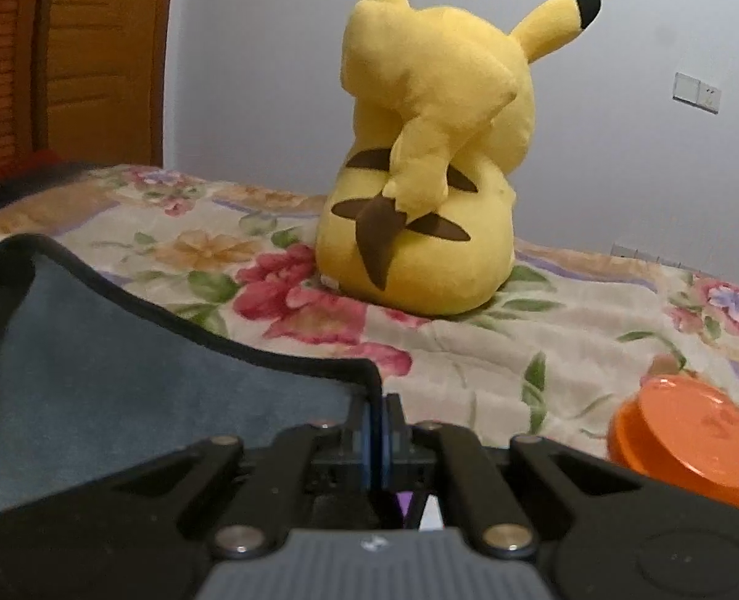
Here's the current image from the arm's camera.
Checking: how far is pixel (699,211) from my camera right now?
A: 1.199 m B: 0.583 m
A: 1.199 m
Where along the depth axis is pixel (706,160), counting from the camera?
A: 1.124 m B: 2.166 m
A: 1.124 m
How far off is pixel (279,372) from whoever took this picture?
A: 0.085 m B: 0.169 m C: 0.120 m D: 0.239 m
B: 0.169 m
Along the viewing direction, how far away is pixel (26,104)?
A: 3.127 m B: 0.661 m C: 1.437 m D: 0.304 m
B: 0.661 m
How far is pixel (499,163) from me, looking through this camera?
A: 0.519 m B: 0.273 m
A: 0.519 m
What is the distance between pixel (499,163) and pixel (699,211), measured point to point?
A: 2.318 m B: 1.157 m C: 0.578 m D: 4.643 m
B: 1.157 m
